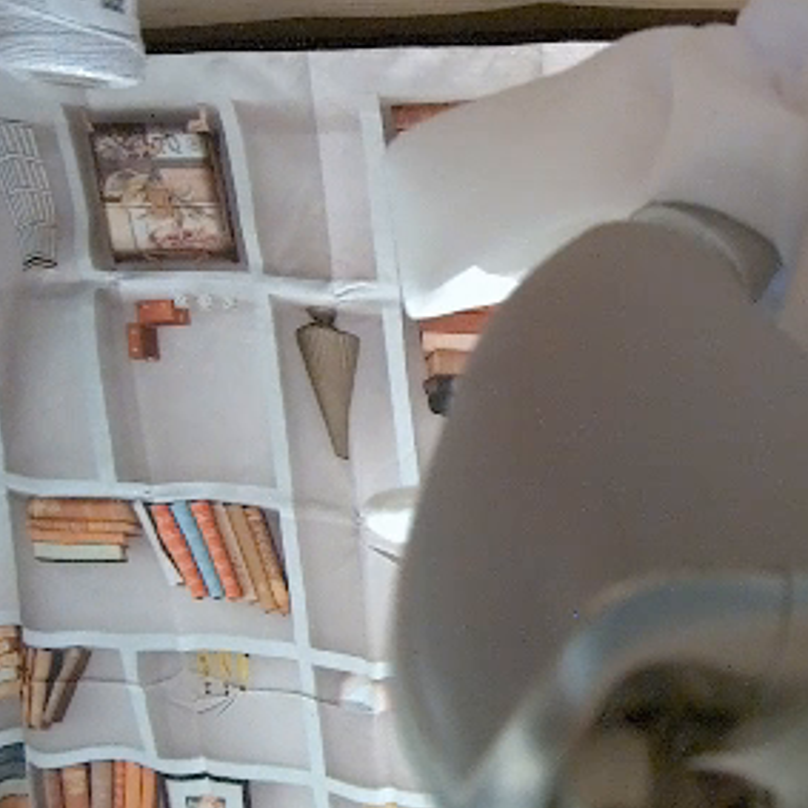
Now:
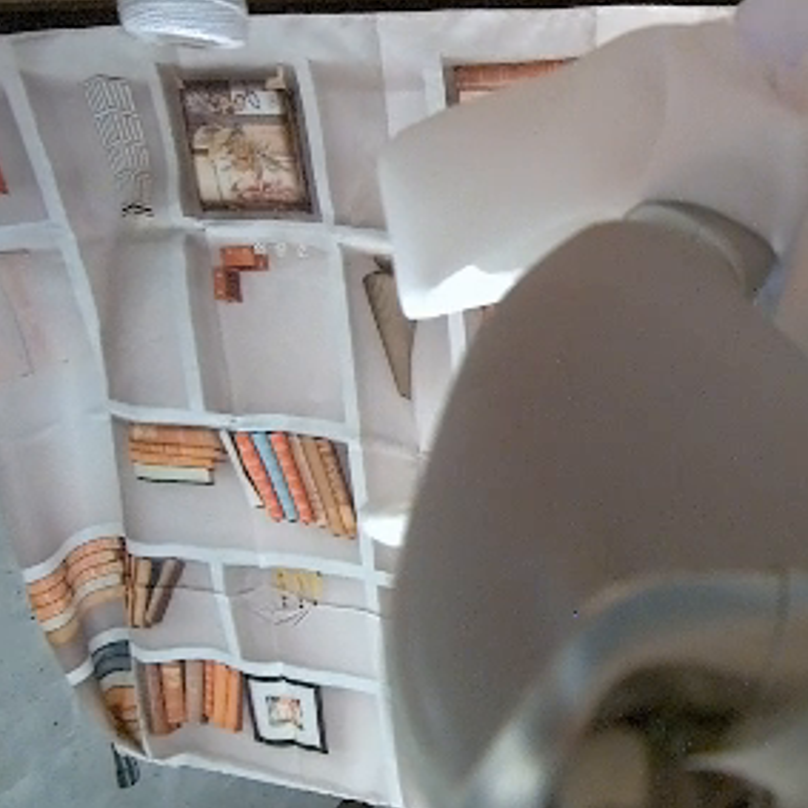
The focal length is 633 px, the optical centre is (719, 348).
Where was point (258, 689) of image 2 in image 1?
[176, 789]
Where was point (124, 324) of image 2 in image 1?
[23, 387]
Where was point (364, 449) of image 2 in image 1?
[297, 516]
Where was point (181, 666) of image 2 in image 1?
[86, 769]
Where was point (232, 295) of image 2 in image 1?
[149, 353]
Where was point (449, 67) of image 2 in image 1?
[387, 106]
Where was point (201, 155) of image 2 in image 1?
[113, 203]
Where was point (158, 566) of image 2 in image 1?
[60, 657]
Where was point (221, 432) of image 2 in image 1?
[135, 504]
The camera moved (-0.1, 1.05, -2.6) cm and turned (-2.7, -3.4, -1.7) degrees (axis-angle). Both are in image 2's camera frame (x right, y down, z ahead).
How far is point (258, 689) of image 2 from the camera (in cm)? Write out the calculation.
Match in image 1: (176, 789)
Lens distortion: small, but non-square pixels can throw off triangulation
Depth by eye ≈ 79.3 cm
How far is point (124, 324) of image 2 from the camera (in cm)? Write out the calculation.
Match in image 1: (23, 387)
Lens distortion: small
Without the rotation = (23, 387) rotated by (2.7, 3.4, 1.7) degrees = (101, 337)
Disparity in x = 101 − 124 = -23 px
Pixels from centre = 101 − 719 = -618 px
Depth = (focal length × move right − pixels from centre × move ahead) / disparity = (633 × (-0.1) − (-618) × (-2.6)) / (-23) = (-63.3 − 1606.8) / (-23) = -1670.1 / (-23) = 72.6 cm
